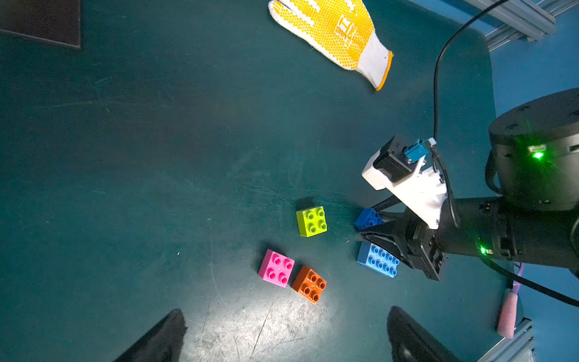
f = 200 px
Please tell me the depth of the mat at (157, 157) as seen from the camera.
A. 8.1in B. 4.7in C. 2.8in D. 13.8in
A
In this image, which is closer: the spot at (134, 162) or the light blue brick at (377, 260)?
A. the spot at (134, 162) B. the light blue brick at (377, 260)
A
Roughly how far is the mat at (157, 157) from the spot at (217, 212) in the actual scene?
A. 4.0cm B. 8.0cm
B
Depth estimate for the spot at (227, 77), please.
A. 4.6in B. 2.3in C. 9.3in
C
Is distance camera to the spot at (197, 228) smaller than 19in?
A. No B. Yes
B
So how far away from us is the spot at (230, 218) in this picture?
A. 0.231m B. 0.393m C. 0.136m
A
